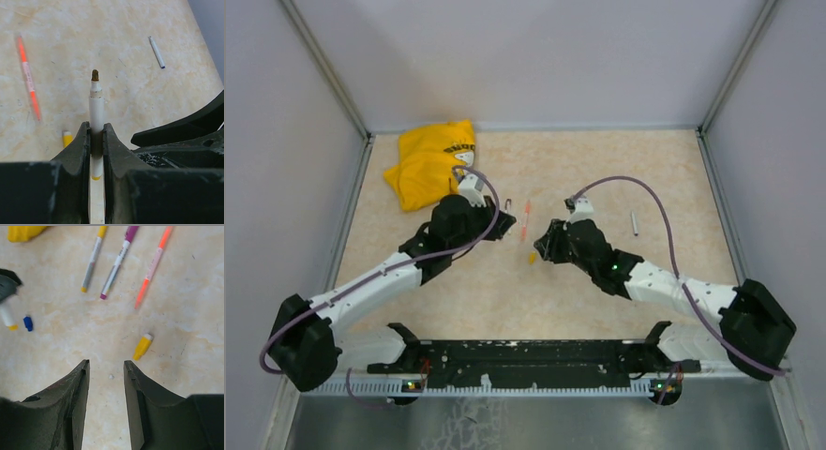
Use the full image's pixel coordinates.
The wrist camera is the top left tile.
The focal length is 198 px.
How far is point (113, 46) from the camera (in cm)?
41.8
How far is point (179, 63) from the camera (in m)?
0.52
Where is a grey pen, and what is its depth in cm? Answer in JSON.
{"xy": [156, 52], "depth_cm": 47.8}
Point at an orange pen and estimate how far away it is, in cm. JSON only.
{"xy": [29, 78], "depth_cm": 30.4}
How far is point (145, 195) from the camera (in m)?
0.03
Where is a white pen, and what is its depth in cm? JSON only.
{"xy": [95, 100], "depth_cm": 11.6}
